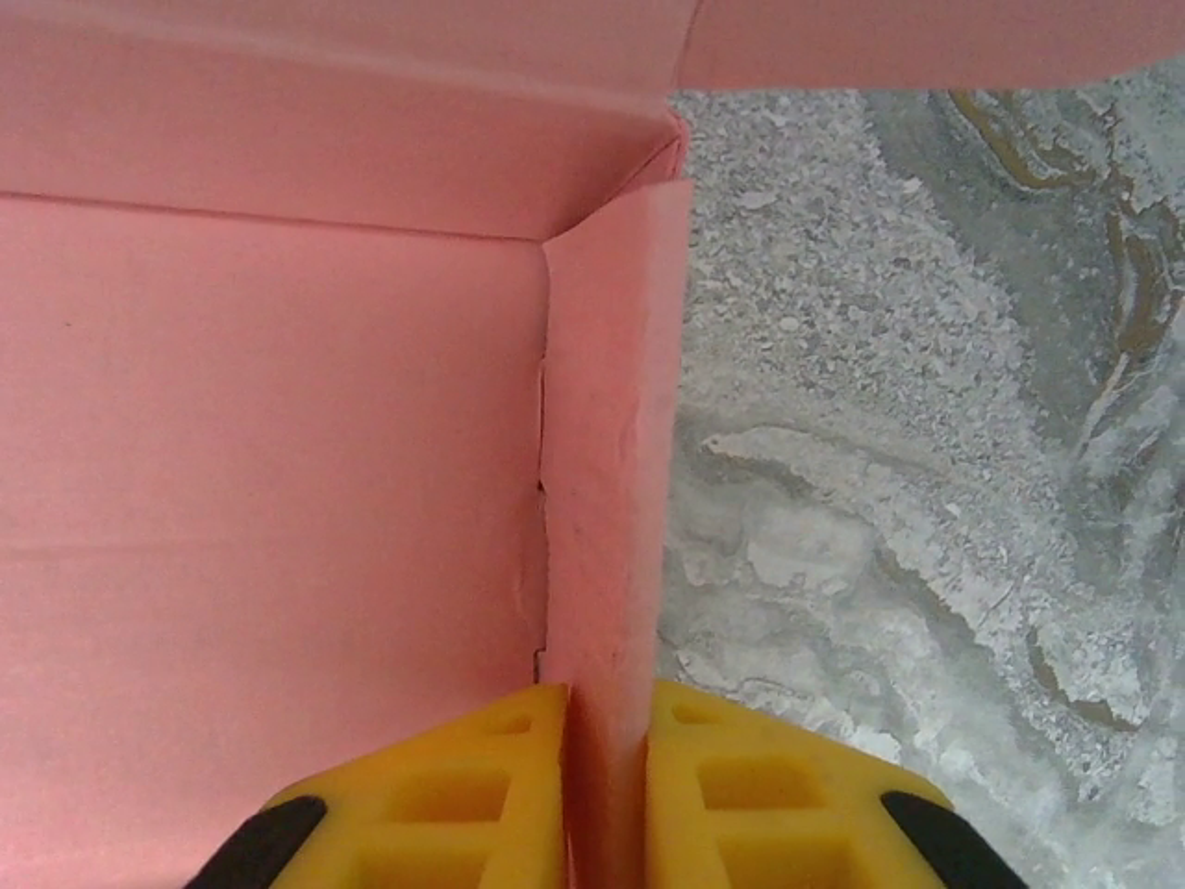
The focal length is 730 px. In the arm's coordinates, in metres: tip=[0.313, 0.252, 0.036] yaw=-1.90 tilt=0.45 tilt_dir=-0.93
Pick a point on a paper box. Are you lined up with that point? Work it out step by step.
Paper box: at (343, 258)
Spot straight below the gripper: (603, 719)
Offset right in the picture ≈ -0.031 m
Offset up in the picture ≈ 0.060 m
Picture right, in the arm's axes = (cos(yaw), sin(yaw)) = (cos(-1.90), sin(-1.90)) = (-0.323, -0.946)
Picture up, in the arm's axes = (-sin(yaw), cos(yaw)) = (0.946, -0.323)
Move = offset right × picture right + offset up × picture up = -0.031 × (-0.323, -0.946) + 0.060 × (0.946, -0.323) = (0.067, 0.010) m
Goal = tip + move = (0.313, 0.252) + (0.067, 0.010) = (0.380, 0.262) m
Distance to move = √(0.067² + 0.010²) = 0.068 m
Lined up (within 0.02 m)? 0.068 ≥ 0.02, so no
